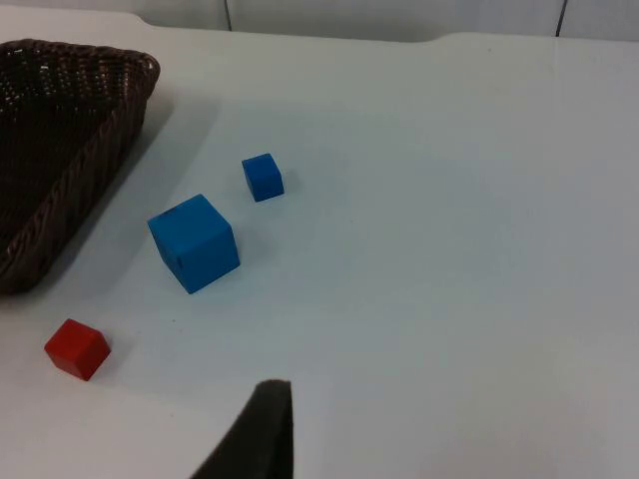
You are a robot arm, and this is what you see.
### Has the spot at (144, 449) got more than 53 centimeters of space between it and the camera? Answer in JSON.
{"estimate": false}

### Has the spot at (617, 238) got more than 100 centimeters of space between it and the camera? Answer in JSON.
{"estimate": false}

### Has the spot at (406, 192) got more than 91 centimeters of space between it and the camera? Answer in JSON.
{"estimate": false}

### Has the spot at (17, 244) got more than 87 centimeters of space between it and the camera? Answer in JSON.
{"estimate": false}

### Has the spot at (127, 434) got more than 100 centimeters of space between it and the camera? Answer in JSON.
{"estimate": false}

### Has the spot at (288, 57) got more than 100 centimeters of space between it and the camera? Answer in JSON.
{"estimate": false}

